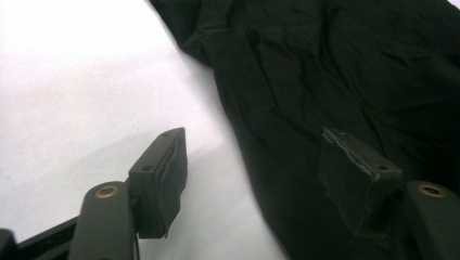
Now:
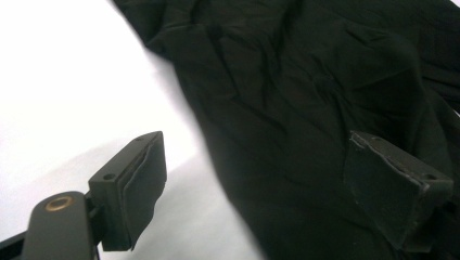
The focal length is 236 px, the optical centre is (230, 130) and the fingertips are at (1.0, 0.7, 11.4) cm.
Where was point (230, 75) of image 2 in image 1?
[269, 84]
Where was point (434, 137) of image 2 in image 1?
out of view
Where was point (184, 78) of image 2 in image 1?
[224, 86]
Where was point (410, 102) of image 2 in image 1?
[457, 131]
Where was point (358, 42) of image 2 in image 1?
[396, 62]
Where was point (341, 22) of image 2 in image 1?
[376, 38]
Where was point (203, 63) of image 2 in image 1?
[243, 70]
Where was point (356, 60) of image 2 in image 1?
[393, 80]
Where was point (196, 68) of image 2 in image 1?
[237, 76]
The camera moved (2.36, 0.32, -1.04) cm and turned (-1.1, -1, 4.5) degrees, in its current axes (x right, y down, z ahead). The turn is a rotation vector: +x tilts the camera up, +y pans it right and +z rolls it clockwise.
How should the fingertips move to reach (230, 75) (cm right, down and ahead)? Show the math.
Match in image 1: (269, 84)
Lens distortion: small
With the camera's turn undone = (269, 84) rotated by (1.1, 1, -4.5) degrees = (269, 76)
Disparity in x = 269 - 230 = 39 px
Pixels from centre = 269 - 230 = 39 px
Depth = (focal length * move right - pixels from centre * move ahead) / disparity = (236 * 2.36 - 39 * (-1.04)) / 39 = (556.96 - (-40.56)) / 39 = 597.52 / 39 = 15.3 cm
Right of the camera = (x - centre x) * depth / focal length = (230 - 230) * 15.3 / 236 = 0.0 cm
Down from the camera = (y - centre y) * depth / focal length = (75 - 130) * 15.3 / 236 = -3.6 cm
Offset = (right, down, depth) - fingertips = (0.0, -3.6, 15.3) - (1.0, 0.7, 11.4) = (-1.0, -4.3, 3.9) cm
Would closing now pinch that exact spot? no
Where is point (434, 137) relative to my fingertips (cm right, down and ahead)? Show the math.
Match in image 1: out of view, so can't triangulate
Depth by eye ~ 13.1 cm
Right of the camera ~ 11.5 cm
Down from the camera ~ 0.4 cm
Offset = (right, down, depth) - fingertips = (11.5, 0.4, 13.1) - (1.0, 0.7, 11.4) = (10.5, -0.3, 1.7) cm
Would closing now pinch that exact spot? no
